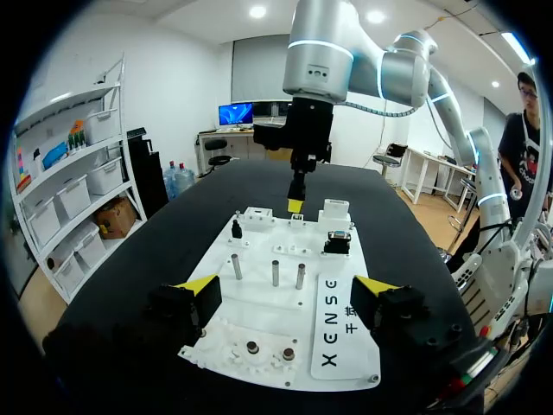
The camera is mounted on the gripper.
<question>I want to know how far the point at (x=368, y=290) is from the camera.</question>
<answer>Roughly 8.5 cm.</answer>
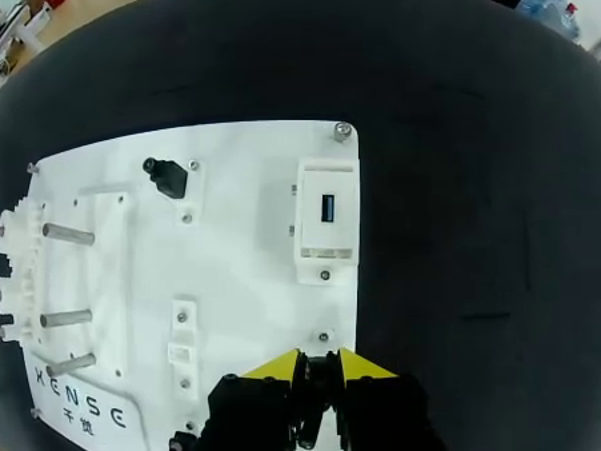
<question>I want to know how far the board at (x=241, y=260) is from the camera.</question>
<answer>Roughly 14.2 cm.</answer>
